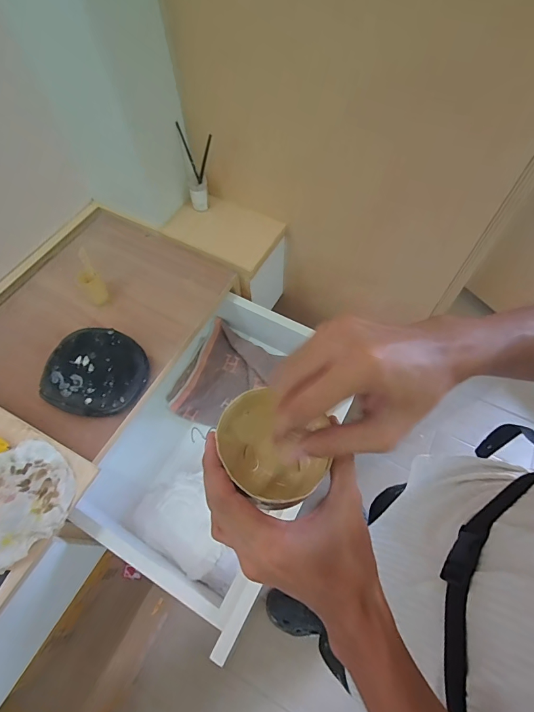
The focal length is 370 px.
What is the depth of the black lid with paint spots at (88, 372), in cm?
63.0
